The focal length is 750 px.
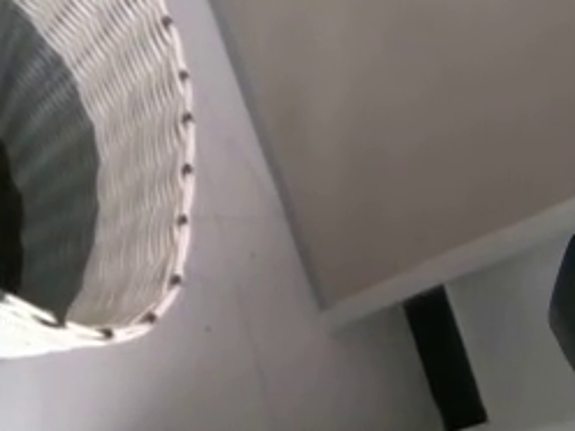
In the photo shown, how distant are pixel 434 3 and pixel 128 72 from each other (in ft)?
2.059

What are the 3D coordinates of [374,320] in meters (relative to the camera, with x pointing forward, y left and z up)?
(1.307, -0.150, -0.181)

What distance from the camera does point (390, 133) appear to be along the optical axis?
3.829 ft

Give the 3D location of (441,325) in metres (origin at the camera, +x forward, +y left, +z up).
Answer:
(1.317, -0.265, -0.189)

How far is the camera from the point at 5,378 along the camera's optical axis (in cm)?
85.8

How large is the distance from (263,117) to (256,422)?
20.95 inches

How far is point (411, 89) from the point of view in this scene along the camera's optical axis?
3.773 ft

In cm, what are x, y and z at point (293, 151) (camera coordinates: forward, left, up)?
(128.4, -1.1, 10.5)

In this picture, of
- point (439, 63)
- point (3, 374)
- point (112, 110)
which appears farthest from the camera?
point (439, 63)

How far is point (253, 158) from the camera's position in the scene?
129.7 cm

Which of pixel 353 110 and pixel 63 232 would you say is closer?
pixel 63 232

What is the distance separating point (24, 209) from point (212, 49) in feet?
2.167

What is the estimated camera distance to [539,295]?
3.819 feet

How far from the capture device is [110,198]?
0.651 meters

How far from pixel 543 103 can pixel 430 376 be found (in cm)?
52.5

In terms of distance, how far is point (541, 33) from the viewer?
3.394 feet

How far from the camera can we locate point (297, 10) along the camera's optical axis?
4.211 feet

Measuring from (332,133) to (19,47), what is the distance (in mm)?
617

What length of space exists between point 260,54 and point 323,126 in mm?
189

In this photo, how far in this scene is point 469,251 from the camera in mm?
1072

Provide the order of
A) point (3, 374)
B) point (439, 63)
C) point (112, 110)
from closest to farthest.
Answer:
point (112, 110), point (3, 374), point (439, 63)

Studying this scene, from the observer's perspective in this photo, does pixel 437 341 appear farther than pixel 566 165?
Yes

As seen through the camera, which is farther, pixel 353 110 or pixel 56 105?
pixel 353 110
